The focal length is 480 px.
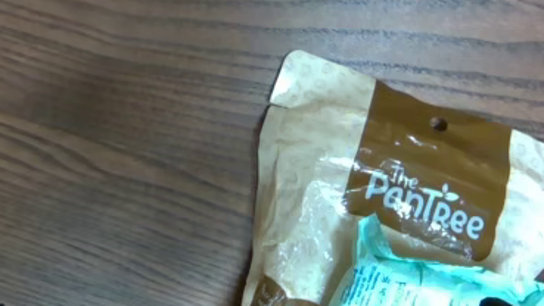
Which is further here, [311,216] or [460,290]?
[311,216]

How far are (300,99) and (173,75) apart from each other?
6.0 cm

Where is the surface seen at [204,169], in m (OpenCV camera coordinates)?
(-0.034, 0.008, 0.233)

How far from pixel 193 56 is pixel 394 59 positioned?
3.68 inches

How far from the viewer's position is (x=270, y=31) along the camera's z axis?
0.729ft

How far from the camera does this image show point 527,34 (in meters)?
0.231

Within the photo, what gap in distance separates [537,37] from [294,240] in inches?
5.79

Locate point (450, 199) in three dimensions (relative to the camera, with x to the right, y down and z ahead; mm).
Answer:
(77, 20, 215)

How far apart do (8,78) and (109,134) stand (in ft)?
0.180

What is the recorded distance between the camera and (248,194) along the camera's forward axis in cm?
23.7

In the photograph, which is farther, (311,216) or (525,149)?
(525,149)

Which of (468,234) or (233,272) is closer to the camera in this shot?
(468,234)

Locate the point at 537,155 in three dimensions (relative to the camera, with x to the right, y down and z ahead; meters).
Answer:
(0.124, 0.001, 0.237)

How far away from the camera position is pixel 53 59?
8.55 inches

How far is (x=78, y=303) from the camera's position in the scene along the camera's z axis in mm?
243

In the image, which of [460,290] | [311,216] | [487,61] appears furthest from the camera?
[487,61]

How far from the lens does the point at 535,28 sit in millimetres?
231

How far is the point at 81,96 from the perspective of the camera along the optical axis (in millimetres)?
222

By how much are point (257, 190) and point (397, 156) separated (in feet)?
0.222

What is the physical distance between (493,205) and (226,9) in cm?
14.8

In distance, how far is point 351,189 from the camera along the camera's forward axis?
0.696ft

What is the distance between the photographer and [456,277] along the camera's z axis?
193mm

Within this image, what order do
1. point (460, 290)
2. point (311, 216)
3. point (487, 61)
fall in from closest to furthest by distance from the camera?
point (460, 290), point (311, 216), point (487, 61)
